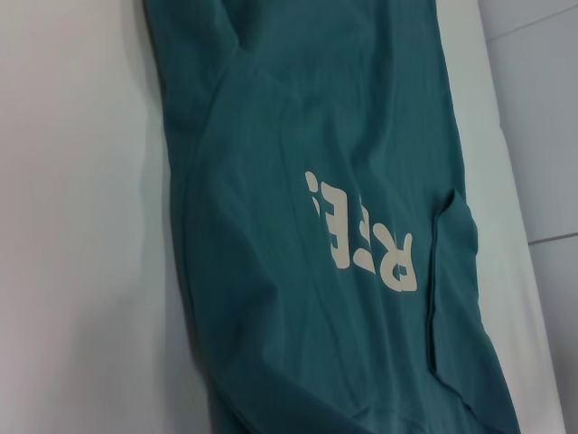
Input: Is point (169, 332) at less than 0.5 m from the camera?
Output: Yes.
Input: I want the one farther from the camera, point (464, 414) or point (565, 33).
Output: Point (565, 33).
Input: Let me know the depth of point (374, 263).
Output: 0.390 m.
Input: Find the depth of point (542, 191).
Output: 0.919 m.
